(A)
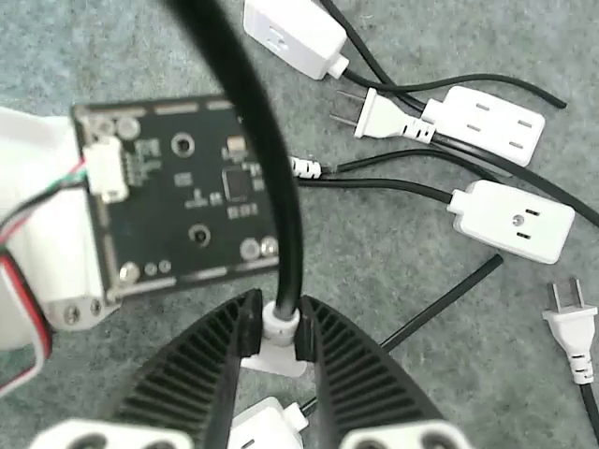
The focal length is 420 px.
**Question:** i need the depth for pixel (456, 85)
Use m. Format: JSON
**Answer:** {"estimate_m": 0.23}

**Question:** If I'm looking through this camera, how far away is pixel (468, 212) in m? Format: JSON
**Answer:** {"estimate_m": 0.21}

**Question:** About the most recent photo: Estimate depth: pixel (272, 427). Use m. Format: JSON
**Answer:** {"estimate_m": 0.20}

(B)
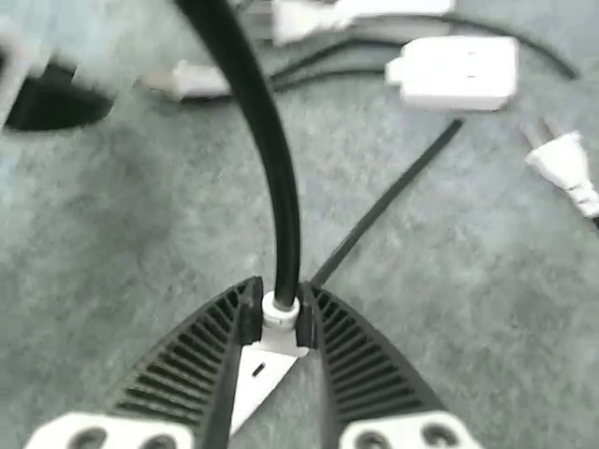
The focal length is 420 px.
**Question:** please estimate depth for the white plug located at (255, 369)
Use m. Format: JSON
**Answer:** {"estimate_m": 0.17}

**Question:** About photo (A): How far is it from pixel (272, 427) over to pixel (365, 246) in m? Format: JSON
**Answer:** {"estimate_m": 0.10}

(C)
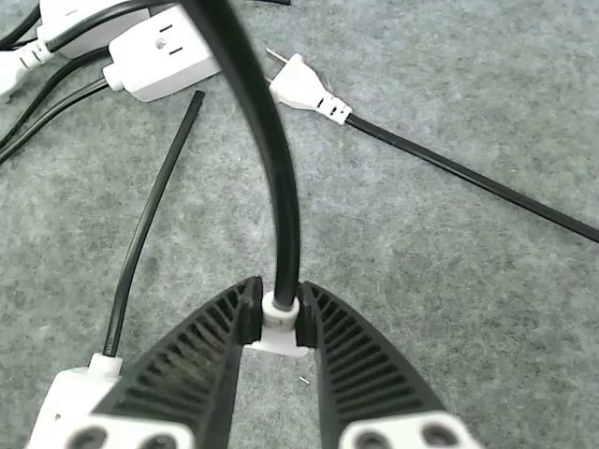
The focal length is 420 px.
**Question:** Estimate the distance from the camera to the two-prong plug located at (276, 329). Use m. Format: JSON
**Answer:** {"estimate_m": 0.13}

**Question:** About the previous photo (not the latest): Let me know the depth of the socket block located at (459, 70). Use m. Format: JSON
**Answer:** {"estimate_m": 0.21}

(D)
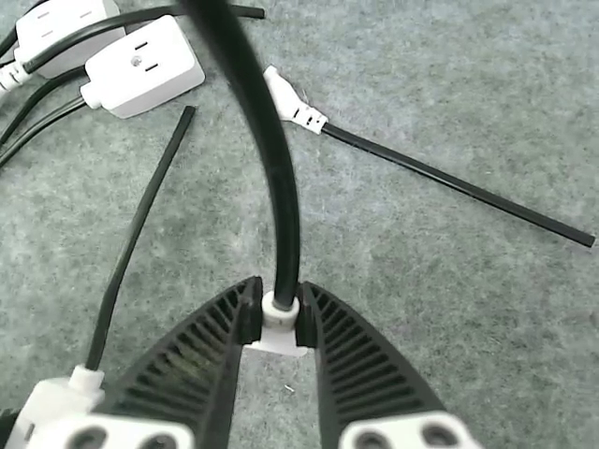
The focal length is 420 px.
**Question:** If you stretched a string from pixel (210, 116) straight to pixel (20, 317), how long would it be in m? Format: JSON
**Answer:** {"estimate_m": 0.14}

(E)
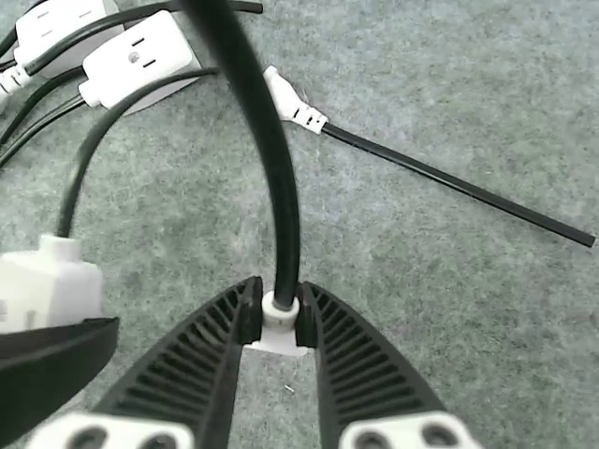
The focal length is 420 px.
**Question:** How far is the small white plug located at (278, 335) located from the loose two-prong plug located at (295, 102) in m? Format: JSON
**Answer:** {"estimate_m": 0.13}

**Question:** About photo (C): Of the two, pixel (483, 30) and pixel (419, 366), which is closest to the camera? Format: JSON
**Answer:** {"estimate": "pixel (419, 366)"}

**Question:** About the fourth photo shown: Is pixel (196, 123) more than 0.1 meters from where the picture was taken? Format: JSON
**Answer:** {"estimate": true}

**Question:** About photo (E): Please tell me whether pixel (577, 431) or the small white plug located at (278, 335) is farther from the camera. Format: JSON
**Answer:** {"estimate": "pixel (577, 431)"}

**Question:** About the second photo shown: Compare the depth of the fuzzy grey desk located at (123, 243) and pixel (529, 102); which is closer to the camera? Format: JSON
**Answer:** {"estimate": "fuzzy grey desk located at (123, 243)"}

